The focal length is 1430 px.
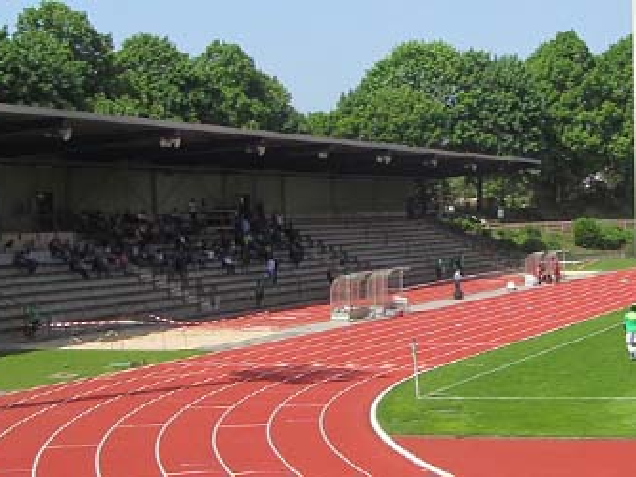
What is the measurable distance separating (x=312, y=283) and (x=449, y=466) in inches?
1404

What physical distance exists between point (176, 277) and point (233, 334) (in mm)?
9908

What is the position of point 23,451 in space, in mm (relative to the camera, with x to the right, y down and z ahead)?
(-3833, 2785, 18950)

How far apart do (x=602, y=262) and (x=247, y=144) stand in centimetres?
2704

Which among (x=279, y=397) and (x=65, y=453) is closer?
(x=65, y=453)

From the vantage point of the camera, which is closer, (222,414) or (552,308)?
(222,414)

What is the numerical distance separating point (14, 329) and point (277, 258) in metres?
18.5

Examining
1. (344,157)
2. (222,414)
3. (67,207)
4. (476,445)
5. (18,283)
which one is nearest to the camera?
(476,445)

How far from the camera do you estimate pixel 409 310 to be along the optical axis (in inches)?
1763

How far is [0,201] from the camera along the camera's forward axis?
4793cm

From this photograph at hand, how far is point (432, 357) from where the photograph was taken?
29925mm

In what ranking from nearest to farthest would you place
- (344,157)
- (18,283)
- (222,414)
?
(222,414)
(18,283)
(344,157)

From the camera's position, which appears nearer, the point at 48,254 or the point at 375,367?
the point at 375,367

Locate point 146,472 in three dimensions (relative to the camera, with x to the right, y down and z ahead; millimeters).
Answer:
(-2039, 2788, 17184)

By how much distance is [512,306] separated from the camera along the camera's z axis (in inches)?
1769

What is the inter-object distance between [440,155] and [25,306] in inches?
1140

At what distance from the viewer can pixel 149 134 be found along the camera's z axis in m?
43.5

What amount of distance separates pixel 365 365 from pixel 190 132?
653 inches

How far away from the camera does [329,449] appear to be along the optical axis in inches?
725

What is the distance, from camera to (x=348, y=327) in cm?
3858

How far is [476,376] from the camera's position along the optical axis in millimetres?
25547

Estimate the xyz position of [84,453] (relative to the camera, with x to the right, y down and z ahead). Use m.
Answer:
(-3.00, 2.78, 18.68)

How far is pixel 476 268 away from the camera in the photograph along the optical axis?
216 feet
